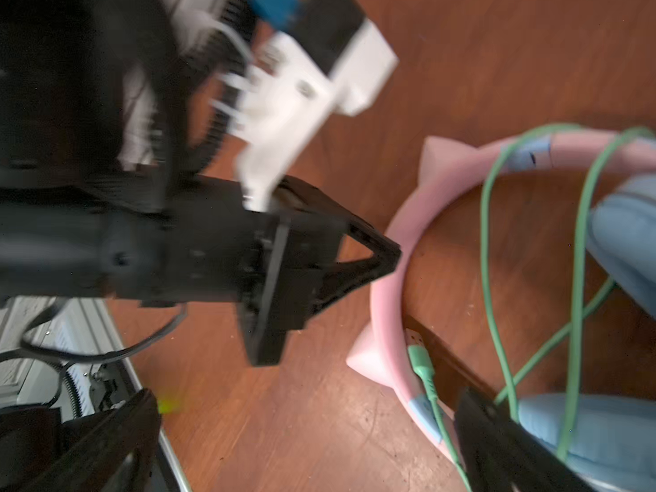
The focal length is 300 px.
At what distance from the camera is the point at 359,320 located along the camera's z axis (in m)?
0.239

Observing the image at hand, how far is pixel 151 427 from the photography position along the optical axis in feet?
0.279

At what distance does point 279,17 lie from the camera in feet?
0.366

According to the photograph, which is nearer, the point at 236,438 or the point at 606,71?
the point at 606,71

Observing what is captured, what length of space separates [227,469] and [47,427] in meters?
0.168

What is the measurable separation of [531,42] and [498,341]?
18.5 cm

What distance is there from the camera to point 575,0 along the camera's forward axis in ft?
0.651

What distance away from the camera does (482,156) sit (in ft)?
0.630

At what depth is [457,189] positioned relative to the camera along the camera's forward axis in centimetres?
20.8

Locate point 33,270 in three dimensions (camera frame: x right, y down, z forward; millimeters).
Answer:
(-102, 8, 96)

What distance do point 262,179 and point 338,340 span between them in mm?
159

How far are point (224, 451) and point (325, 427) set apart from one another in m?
0.117

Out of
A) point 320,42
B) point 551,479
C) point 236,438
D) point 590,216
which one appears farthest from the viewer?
point 236,438

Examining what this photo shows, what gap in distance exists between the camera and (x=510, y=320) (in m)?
0.194

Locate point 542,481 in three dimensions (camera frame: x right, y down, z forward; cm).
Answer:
(4.5, 4.7, 7.0)

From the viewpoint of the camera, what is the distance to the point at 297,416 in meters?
0.254

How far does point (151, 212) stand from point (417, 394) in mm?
176

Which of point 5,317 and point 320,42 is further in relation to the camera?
point 5,317

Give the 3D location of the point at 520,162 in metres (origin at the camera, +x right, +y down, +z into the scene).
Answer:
(0.112, -0.047, 0.185)

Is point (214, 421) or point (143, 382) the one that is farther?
point (143, 382)

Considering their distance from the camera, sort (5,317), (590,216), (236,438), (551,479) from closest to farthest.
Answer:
1. (551,479)
2. (590,216)
3. (236,438)
4. (5,317)

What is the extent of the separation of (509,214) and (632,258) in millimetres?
67

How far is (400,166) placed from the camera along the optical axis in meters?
0.238
